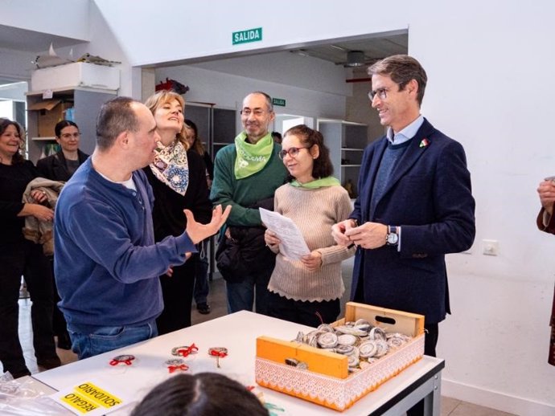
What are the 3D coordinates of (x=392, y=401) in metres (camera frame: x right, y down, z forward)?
(0.30, 0.49, 1.34)

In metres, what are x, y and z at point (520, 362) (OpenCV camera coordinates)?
(1.32, 0.84, 2.86)

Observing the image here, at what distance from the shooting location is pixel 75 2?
16.5 ft

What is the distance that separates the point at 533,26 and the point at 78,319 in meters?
2.53

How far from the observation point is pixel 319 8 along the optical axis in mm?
3416

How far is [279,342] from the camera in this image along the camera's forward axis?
4.43ft

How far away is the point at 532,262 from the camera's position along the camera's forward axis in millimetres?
2783

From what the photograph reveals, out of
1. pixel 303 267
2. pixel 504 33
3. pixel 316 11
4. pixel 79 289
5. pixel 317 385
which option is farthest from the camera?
pixel 316 11

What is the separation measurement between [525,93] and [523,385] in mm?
1565

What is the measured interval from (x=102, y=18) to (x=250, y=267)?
3.54 m

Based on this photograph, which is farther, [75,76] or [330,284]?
[75,76]

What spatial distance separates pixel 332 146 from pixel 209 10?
16.5 feet

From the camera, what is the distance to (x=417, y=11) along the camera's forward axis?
303 centimetres

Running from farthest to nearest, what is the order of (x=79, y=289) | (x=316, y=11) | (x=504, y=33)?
(x=316, y=11)
(x=504, y=33)
(x=79, y=289)

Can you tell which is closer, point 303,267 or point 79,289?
point 79,289

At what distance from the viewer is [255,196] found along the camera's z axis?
2748 mm

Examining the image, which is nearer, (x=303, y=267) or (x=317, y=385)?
(x=317, y=385)

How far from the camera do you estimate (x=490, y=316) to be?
9.63ft

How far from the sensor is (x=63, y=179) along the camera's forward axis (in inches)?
145

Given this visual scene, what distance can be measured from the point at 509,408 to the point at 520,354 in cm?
31

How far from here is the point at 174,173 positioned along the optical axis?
246cm

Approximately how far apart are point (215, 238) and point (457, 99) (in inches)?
143

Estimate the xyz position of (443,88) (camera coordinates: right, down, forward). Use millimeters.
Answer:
(943, -678, 2982)
